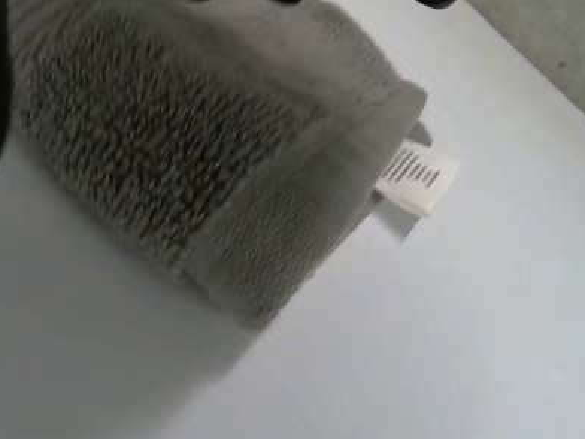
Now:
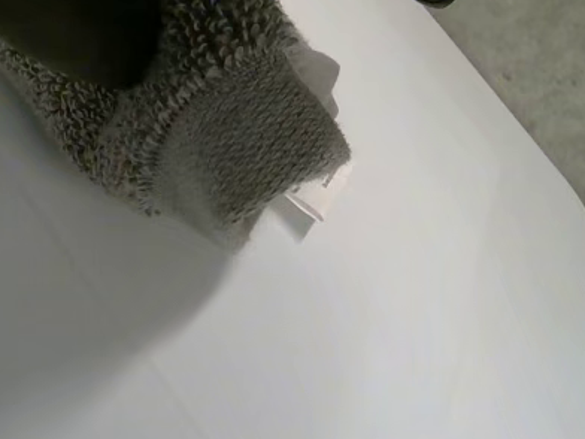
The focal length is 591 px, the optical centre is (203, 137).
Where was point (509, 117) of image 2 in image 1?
out of view
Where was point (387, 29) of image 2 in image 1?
[512, 105]
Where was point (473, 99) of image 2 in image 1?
out of view
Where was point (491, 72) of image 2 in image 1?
out of view
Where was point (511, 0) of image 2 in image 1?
out of view
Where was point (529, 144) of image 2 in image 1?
out of view
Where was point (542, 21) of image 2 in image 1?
out of view
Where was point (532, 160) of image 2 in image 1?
out of view
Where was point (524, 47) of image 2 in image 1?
out of view
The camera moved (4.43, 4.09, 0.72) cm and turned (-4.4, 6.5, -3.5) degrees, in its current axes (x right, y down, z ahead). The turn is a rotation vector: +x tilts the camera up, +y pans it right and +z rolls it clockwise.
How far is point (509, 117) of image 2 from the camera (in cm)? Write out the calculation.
In image 1: out of view, so can't triangulate
Depth ≈ 56.2 cm
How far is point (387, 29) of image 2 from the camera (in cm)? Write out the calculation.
In image 1: (512, 105)
Lens distortion: small
Without the rotation = (512, 105) rotated by (4.4, -6.5, 3.5) degrees = (435, 78)
Shift in y = 78 − 29 = 49 px
Pixels from centre = 78 − 137 = -59 px
Depth = (focal length × move down − pixels from centre × move ahead) ÷ shift = (591 × 4.09 − (-59) × 0.72) ÷ 49 = (2417.19 − (-42.48)) ÷ 49 = 2459.67 ÷ 49 = 50.2 cm
